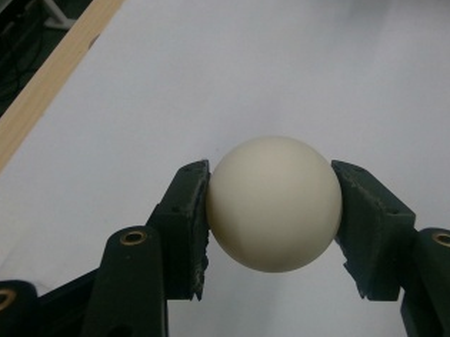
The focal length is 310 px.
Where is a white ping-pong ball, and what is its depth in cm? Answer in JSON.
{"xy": [273, 193], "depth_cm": 8.3}
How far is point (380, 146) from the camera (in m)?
0.281
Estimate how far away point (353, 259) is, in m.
0.084
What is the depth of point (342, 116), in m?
0.303
